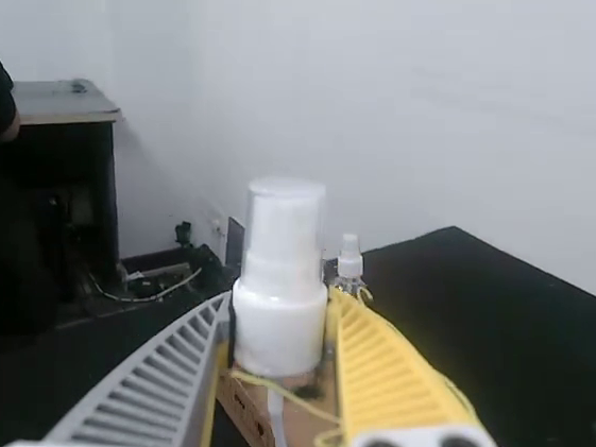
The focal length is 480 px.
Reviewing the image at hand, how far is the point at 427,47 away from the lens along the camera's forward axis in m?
0.804

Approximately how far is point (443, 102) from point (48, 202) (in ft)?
4.754

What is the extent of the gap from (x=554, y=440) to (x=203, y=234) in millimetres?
1510

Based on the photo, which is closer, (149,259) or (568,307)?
(568,307)

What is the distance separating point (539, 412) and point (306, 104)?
820 millimetres

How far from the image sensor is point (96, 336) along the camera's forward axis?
0.511 meters

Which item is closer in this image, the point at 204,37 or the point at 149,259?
the point at 204,37

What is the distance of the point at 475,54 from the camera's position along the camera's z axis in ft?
2.413

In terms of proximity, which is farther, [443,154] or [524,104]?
[443,154]

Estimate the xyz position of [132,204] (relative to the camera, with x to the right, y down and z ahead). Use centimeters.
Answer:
(-64.9, -7.5, 188.6)

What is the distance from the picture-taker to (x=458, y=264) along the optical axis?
73.3 centimetres

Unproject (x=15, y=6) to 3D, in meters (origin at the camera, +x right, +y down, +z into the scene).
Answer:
(-0.930, -0.713, 1.565)

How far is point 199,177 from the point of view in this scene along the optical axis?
5.645ft

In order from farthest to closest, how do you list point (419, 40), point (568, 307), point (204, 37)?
point (204, 37) → point (419, 40) → point (568, 307)

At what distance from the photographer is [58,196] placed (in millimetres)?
1772

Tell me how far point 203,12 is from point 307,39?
1.714 feet

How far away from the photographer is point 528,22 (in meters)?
0.658

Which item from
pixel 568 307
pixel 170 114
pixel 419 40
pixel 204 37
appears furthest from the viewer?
pixel 170 114

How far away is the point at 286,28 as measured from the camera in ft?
3.666

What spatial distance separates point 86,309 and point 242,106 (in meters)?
0.942

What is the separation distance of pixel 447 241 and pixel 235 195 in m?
0.860

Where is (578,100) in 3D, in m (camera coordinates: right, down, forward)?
(0.366, -0.161, 0.629)

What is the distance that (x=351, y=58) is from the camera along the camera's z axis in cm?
96.2
